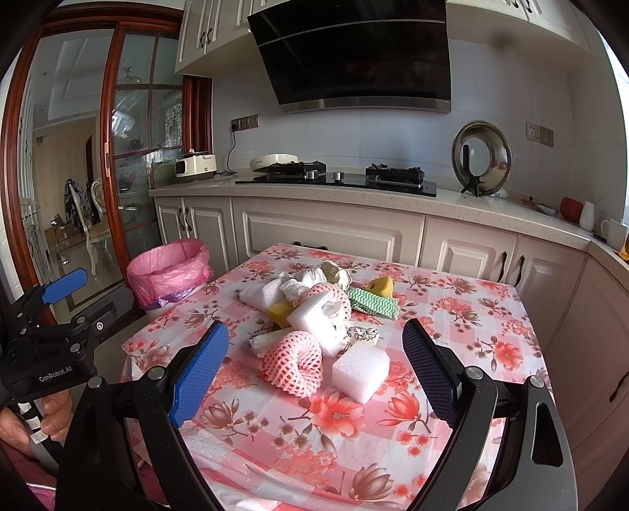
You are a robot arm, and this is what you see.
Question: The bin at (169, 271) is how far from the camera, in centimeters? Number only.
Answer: 48.9

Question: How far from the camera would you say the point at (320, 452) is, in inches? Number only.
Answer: 8.9

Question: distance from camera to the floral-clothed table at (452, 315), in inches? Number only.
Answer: 18.0

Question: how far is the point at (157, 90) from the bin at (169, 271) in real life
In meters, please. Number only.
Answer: 1.593

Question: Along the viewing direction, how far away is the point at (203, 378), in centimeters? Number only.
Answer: 8.6

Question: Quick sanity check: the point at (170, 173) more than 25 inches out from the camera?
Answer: yep

